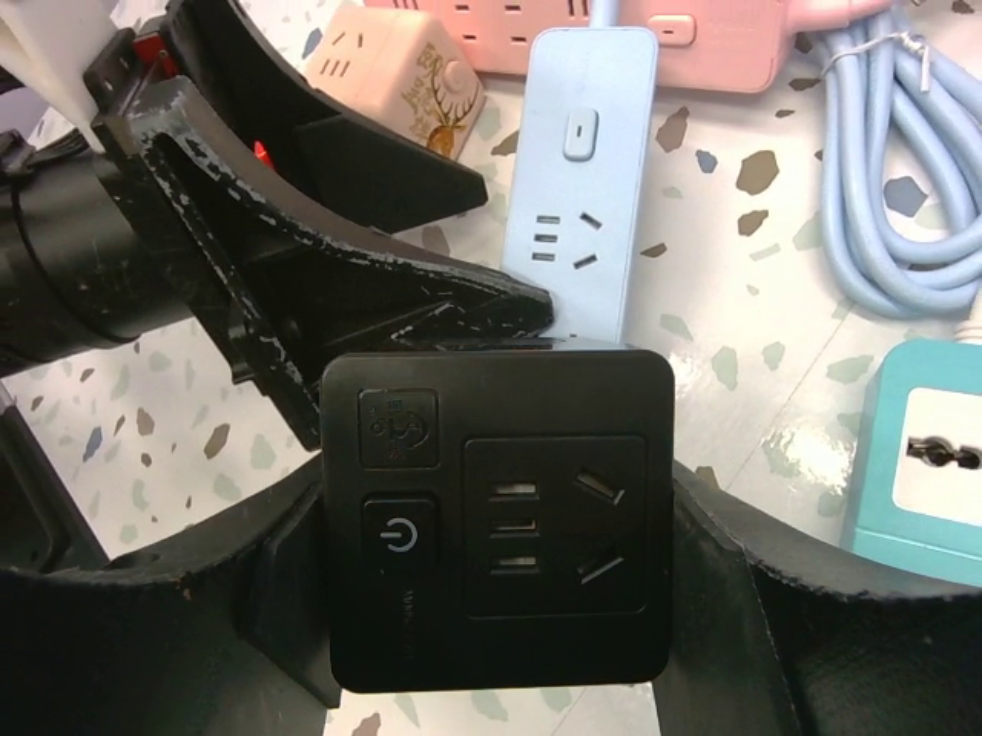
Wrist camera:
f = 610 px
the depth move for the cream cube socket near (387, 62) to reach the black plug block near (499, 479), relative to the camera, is closer
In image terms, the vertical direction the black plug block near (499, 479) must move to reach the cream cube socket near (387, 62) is up.
